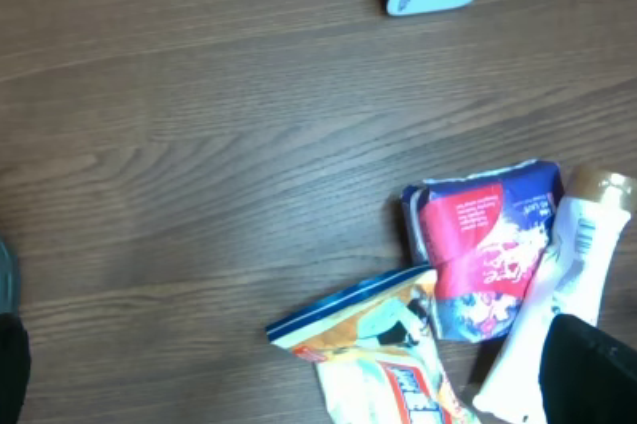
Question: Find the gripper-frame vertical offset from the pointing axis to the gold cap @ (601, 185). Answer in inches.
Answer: down 4.3 in

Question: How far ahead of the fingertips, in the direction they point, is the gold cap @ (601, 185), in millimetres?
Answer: around 260 mm

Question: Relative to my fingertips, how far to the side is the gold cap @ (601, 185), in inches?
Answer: right 9.4 in

